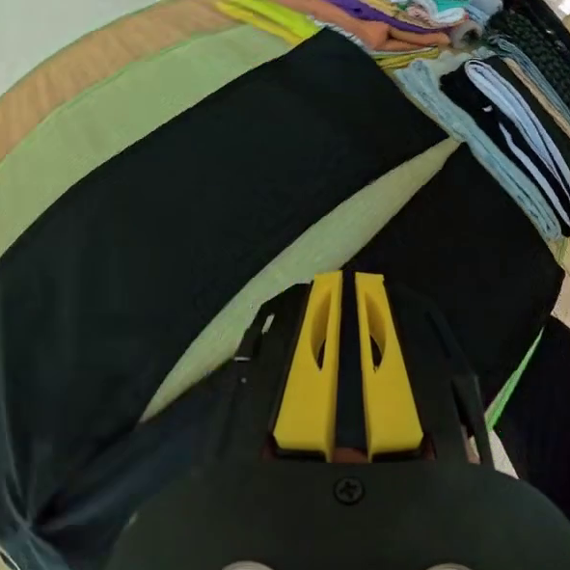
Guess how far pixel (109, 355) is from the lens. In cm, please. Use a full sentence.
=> Pixel (109, 355) appears at a camera distance of 24.5 cm.
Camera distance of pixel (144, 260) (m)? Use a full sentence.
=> The distance between the lens and pixel (144, 260) is 0.269 m.
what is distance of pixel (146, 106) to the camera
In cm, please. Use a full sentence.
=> Relative to the camera, pixel (146, 106) sits at a depth of 32.9 cm.
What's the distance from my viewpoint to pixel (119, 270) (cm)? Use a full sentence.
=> Pixel (119, 270) appears at a camera distance of 26.5 cm.
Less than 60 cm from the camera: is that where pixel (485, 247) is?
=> Yep.
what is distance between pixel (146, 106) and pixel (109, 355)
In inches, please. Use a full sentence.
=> The direct distance between pixel (146, 106) and pixel (109, 355) works out to 13.2 in.
